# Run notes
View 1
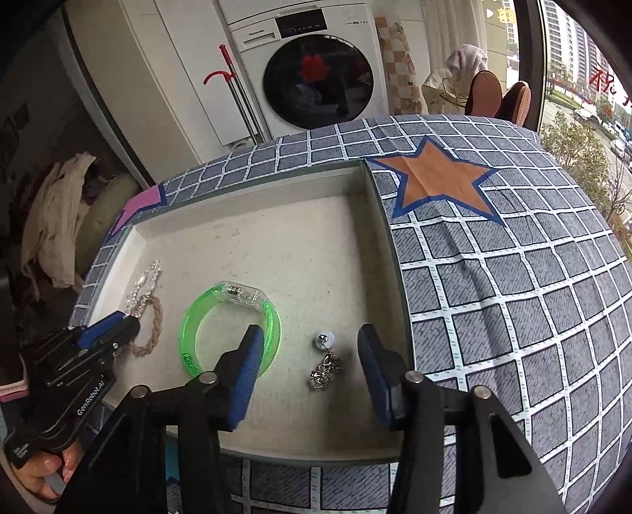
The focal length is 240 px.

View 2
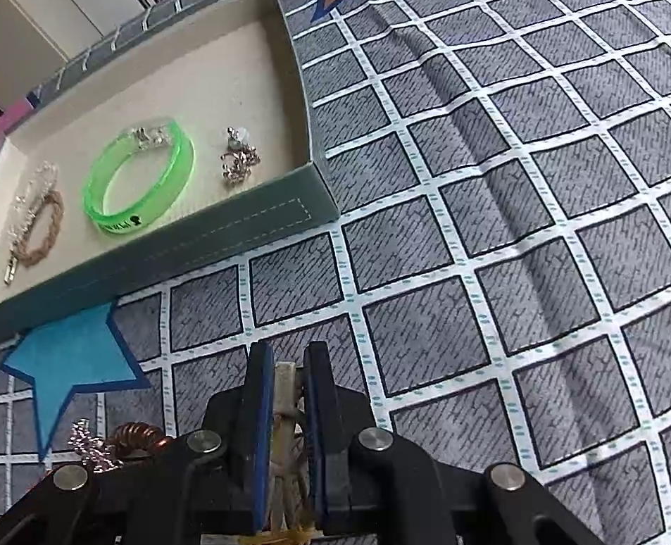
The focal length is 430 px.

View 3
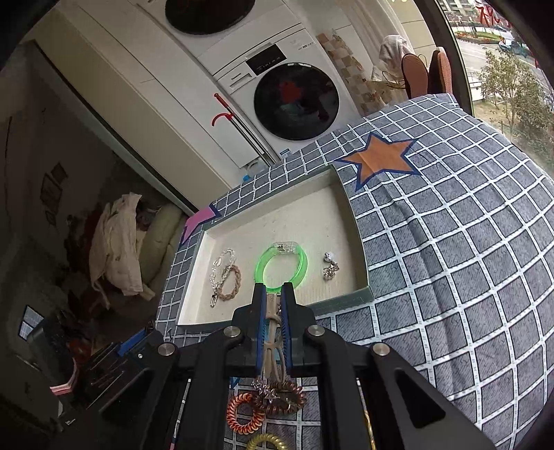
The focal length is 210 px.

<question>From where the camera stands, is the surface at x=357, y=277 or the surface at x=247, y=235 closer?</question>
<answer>surface at x=357, y=277</answer>
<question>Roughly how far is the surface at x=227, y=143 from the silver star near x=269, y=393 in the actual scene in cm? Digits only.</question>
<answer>135.6</answer>
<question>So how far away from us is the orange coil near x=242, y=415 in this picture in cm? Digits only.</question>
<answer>18.3</answer>
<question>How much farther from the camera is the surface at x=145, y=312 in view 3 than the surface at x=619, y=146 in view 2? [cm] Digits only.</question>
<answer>110.9</answer>
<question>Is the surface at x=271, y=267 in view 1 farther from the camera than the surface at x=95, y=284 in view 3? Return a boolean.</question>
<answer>False</answer>
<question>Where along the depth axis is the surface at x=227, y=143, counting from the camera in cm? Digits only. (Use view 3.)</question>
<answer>126.4</answer>
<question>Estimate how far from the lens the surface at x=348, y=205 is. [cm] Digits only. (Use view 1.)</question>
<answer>20.9</answer>
